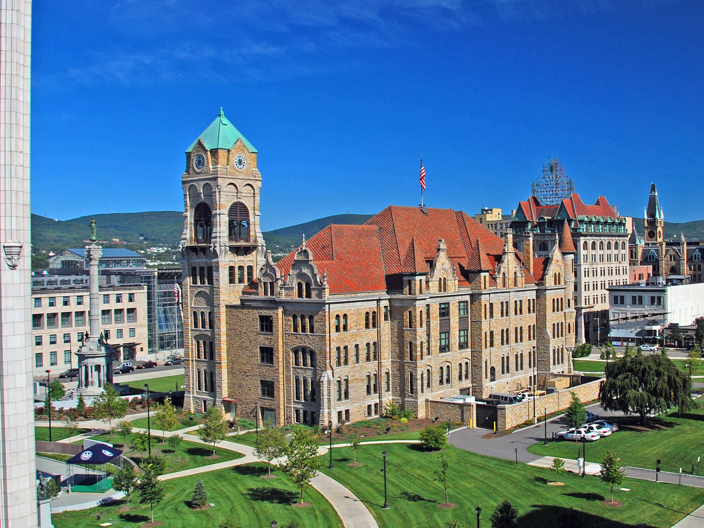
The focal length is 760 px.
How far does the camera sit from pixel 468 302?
75.1 m

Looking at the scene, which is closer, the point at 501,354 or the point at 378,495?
the point at 378,495

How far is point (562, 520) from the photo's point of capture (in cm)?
3684

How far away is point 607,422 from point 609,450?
8.45 meters

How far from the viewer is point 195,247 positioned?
74.6 m

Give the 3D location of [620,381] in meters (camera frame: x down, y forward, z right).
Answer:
(10.34, 64.93, 23.62)

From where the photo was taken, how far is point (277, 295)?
68554 millimetres

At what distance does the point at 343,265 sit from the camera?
69851mm

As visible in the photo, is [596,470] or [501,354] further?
[501,354]

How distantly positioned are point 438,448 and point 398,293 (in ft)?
57.9

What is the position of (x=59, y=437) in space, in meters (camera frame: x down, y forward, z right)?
(14.73, 68.35, -24.62)

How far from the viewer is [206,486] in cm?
5148

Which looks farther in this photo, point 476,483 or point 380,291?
point 380,291

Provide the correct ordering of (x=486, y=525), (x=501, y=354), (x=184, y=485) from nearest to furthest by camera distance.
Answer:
(x=486, y=525)
(x=184, y=485)
(x=501, y=354)

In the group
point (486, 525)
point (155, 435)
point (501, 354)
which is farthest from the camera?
point (501, 354)

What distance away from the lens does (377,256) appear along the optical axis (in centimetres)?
7330

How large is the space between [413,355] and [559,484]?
22.5m

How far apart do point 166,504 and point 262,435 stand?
801 cm

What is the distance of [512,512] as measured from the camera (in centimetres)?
3893

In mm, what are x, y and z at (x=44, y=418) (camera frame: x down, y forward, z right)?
(14553, 76180, -28901)

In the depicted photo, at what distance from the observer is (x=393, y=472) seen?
53008 mm

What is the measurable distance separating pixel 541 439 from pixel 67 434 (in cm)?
4066

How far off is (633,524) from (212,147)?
48.7 meters
